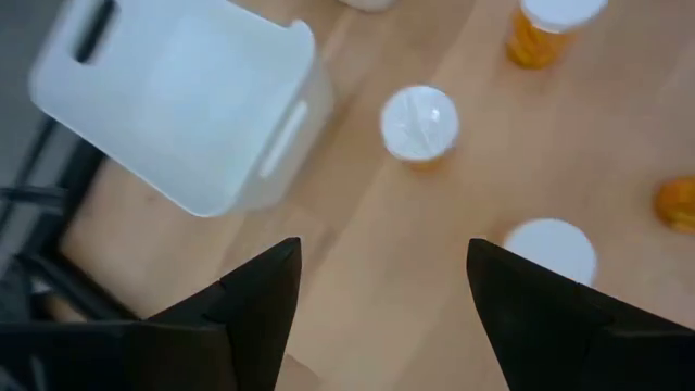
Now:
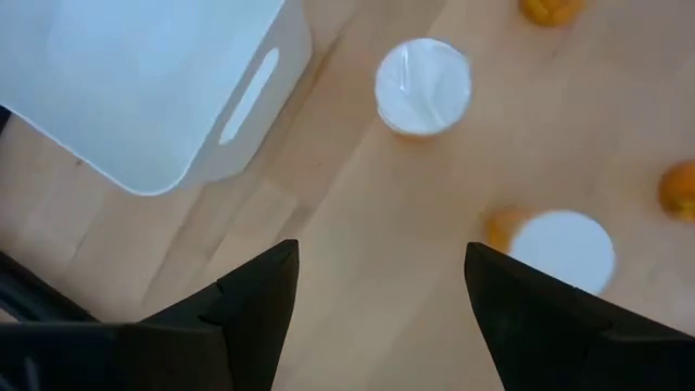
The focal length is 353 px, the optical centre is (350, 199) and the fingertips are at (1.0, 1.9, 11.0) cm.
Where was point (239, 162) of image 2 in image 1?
[276, 193]
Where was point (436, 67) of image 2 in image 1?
[428, 105]
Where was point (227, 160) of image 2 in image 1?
[266, 190]
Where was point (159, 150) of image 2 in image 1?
[212, 184]
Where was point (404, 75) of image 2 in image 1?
[404, 114]
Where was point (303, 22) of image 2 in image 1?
[326, 80]
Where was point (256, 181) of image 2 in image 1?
[291, 209]
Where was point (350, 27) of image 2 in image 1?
[366, 84]
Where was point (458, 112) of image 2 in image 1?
[449, 140]
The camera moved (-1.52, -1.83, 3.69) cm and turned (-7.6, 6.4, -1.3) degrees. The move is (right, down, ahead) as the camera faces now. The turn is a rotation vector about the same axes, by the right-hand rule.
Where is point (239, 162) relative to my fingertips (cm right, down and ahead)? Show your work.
In image 1: (276, 193)
Lens distortion: small
With the camera's turn undone = (276, 193) rotated by (7.6, -6.4, 1.3) degrees = (233, 143)
Shift in y = 143 - 162 = -19 px
Pixels from centre = 143 - 199 = -56 px
Depth = (focal length · move down - pixels from centre · move ahead) / shift = (353 · (-1.83) - (-56) · 3.69) / (-19) = (-645.99 - (-206.64)) / (-19) = -439.35 / (-19) = 23.1 cm
Right of the camera = (x - centre x) · depth / focal length = (239 - 350) · 23.1 / 353 = -7.3 cm
Down from the camera = (y - centre y) · depth / focal length = (162 - 199) · 23.1 / 353 = -2.4 cm
From the fingertips = (right, down, depth) - fingertips = (-7.3, -2.4, 23.1) - (1.0, 1.9, 11.0) = (-8.3, -4.3, 12.1) cm
Is that point where the fingertips would close? no
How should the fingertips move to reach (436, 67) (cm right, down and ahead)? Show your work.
In image 1: (428, 105)
Lens distortion: small
With the camera's turn undone = (428, 105) rotated by (7.6, -6.4, 1.3) degrees = (393, 56)
Shift in x = 393 - 436 = -43 px
Pixels from centre = 393 - 350 = 43 px
Depth = (focal length · move right - pixels from centre · move ahead) / shift = (353 · (-1.52) - 43 · 3.69) / (-43) = (-536.56 - 158.67) / (-43) = -695.23 / (-43) = 16.2 cm
Right of the camera = (x - centre x) · depth / focal length = (436 - 350) · 16.2 / 353 = 3.9 cm
Down from the camera = (y - centre y) · depth / focal length = (67 - 199) · 16.2 / 353 = -6.1 cm
From the fingertips = (right, down, depth) - fingertips = (3.9, -6.1, 16.2) - (1.0, 1.9, 11.0) = (2.9, -8.0, 5.2) cm
Is that point where the fingertips would close? no
